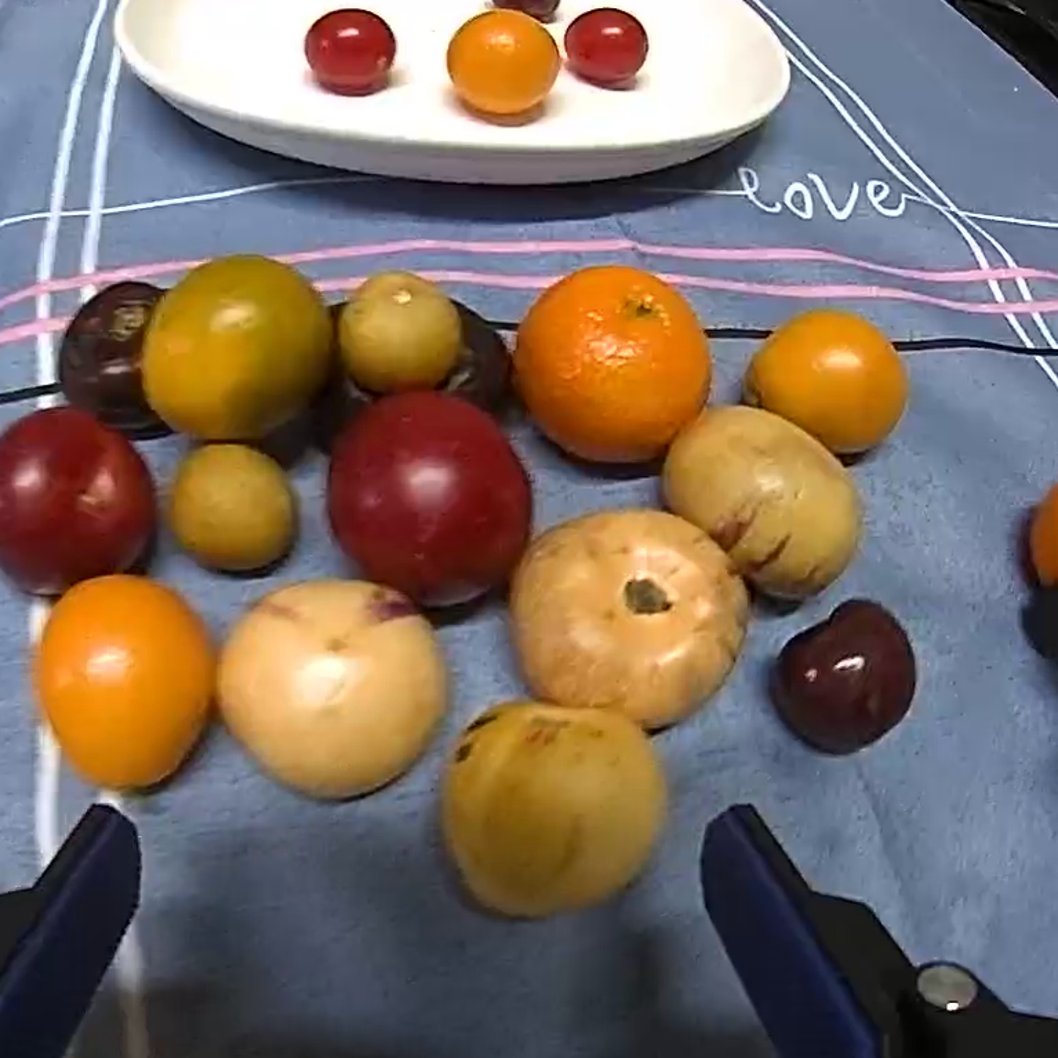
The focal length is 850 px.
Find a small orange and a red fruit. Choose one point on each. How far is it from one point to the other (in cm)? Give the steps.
Small orange: pixel (123, 660), depth ≈ 14.0 cm
Red fruit: pixel (429, 498), depth ≈ 15.2 cm
Gap in the image plane ≈ 6.0 cm
Depth gap = 15.2 - 14.0 = 1.2 cm
Total distance = sqrt(gap in the image plane^2 + depth gap^2) = sqrt(6.0^2 + 1.2^2) = 6.1 cm
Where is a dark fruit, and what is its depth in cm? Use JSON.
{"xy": [843, 677], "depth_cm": 15.3}
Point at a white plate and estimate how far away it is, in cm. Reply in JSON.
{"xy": [214, 18], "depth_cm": 28.4}
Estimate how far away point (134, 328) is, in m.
0.19
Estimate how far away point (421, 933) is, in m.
0.15
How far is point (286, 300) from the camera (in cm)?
16.1
